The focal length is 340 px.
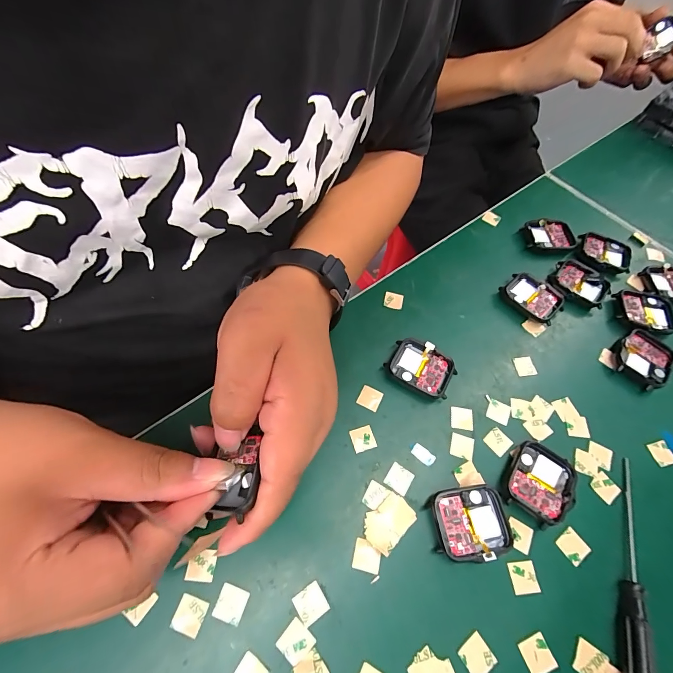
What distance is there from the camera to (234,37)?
15.5cm

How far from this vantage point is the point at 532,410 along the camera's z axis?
9.76 inches

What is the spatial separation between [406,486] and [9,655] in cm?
22.3

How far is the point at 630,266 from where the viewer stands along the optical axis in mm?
315

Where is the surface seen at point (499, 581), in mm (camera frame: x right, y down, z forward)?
(94, 142, 197)

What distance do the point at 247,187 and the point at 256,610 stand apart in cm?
24.2

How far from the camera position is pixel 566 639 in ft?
0.613

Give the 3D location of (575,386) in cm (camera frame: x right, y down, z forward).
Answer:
(18.2, 3.8, 25.9)

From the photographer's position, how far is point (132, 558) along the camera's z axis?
13.3 centimetres

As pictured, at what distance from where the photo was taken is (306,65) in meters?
0.179

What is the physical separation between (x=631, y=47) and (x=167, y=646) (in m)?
0.687

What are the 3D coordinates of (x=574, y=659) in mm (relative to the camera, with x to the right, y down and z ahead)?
(127, 173, 182)

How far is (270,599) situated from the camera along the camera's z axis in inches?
7.35

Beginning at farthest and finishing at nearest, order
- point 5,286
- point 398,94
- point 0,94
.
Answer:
point 398,94, point 5,286, point 0,94

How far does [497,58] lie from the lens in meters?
0.463

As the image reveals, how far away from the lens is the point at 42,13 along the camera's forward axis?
0.393 feet

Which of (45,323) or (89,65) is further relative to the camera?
(45,323)

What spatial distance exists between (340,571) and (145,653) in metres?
0.105

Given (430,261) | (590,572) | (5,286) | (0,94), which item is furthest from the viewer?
(430,261)

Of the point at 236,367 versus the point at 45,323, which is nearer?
the point at 236,367

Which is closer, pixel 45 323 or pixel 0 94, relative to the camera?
pixel 0 94

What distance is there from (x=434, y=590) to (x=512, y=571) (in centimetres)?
4.8

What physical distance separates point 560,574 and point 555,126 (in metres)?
0.816
